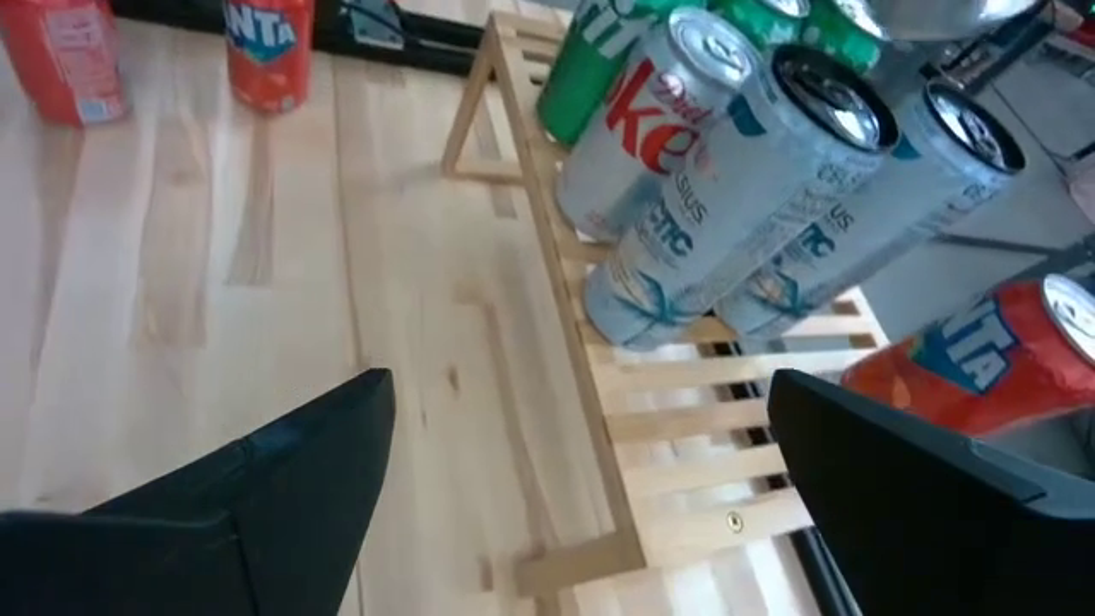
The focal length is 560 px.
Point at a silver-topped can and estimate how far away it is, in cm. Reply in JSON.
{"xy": [955, 161], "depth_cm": 22.2}
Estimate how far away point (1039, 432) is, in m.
2.08
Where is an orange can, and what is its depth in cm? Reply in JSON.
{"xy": [994, 368], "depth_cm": 26.1}
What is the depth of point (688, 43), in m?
0.24
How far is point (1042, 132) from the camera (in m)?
3.67
